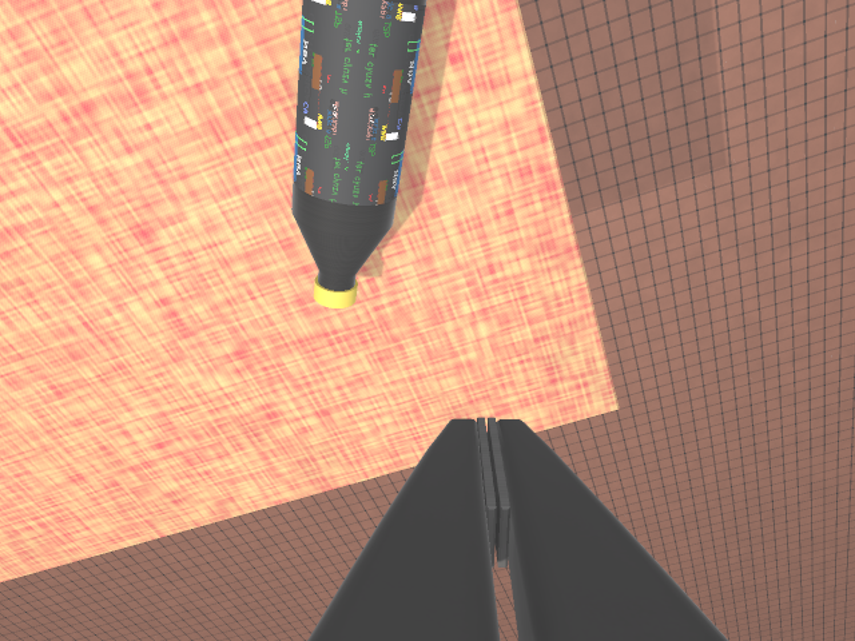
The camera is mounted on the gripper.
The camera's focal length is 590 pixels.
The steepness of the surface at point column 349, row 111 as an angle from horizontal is 0 degrees.
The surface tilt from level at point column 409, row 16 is 51 degrees.
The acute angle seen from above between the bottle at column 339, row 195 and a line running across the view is 80 degrees.
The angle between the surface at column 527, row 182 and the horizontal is 0 degrees.
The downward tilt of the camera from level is 58 degrees.
